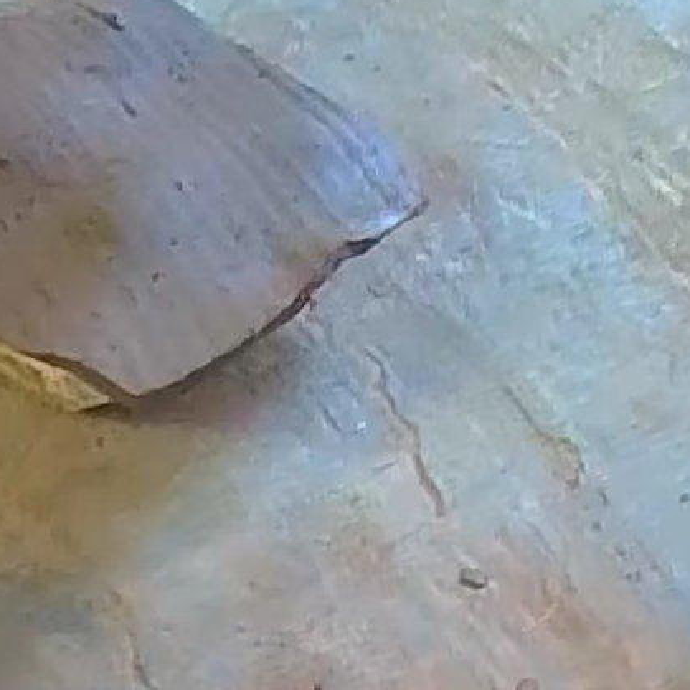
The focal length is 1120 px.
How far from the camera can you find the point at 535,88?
77.6cm

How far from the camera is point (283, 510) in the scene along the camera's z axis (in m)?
0.59

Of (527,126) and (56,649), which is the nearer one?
(56,649)

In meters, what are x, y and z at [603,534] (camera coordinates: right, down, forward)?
(0.137, 0.101, 0.610)

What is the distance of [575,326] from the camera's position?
0.68m

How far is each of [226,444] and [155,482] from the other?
44 millimetres

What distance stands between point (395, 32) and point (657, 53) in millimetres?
190

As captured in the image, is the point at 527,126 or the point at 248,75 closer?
the point at 248,75

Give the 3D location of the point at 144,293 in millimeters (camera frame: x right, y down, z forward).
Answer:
(-104, -27, 575)

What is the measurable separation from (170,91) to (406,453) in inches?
10.07

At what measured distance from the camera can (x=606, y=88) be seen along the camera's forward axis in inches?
31.19

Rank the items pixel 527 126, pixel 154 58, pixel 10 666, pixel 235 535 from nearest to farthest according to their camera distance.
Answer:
1. pixel 10 666
2. pixel 235 535
3. pixel 154 58
4. pixel 527 126

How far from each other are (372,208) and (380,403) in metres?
0.11

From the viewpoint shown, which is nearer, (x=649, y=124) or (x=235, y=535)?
(x=235, y=535)

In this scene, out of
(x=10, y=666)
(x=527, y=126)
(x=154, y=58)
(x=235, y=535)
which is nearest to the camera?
(x=10, y=666)

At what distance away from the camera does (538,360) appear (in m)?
0.66

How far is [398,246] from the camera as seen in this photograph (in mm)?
684

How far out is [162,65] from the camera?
0.68 meters

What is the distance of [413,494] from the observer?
605mm

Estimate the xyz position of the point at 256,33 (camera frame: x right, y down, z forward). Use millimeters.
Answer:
(-61, -214, 763)

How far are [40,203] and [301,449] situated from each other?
198 millimetres

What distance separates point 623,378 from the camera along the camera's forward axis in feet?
2.16

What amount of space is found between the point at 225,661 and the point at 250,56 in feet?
1.21
